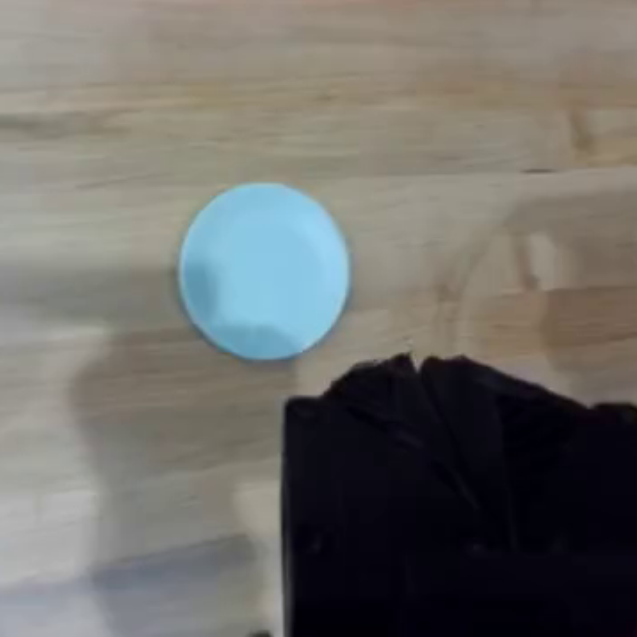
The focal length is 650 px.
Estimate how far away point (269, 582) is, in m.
0.427
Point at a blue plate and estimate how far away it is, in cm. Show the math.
Location: (264, 255)
Edge pixels: (264, 184), (264, 358)
Size in the image = 358 - 184 = 174 px
Actual size ~ 11.4 cm
Distance from the camera = focal length * actual size / size in the image = 650 * 11.4 / 174 = 42.6 cm
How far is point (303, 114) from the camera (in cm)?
44.0
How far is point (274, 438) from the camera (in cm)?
43.0
